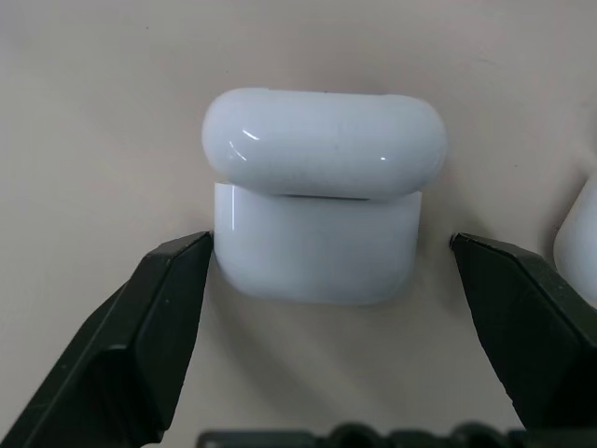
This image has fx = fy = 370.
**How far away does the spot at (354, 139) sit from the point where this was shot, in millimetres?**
about 67 millimetres

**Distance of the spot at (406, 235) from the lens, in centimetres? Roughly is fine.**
about 9 centimetres

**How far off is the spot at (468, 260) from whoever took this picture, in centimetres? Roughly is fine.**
about 9 centimetres

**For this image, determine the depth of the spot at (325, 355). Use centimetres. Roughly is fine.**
about 10 centimetres

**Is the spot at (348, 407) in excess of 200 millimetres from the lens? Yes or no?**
no

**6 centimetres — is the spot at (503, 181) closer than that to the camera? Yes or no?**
no

